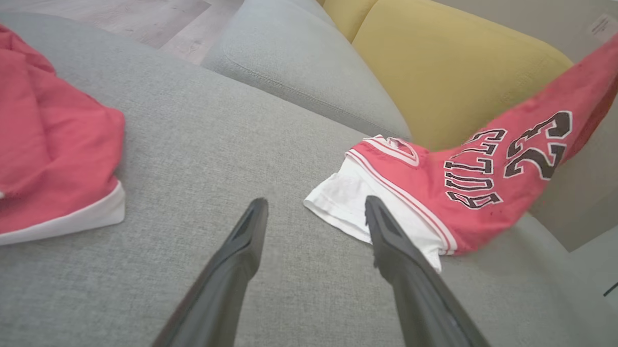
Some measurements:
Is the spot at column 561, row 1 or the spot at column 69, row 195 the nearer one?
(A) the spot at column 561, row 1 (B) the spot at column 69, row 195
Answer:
B
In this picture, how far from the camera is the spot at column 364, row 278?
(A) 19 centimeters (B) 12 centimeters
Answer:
A
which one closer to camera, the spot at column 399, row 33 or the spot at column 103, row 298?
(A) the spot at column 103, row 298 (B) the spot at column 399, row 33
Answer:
A
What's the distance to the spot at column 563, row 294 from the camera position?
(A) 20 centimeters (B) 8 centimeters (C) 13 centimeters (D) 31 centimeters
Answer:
D
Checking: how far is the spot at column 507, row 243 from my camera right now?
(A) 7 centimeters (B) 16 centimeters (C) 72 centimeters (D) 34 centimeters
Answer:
D
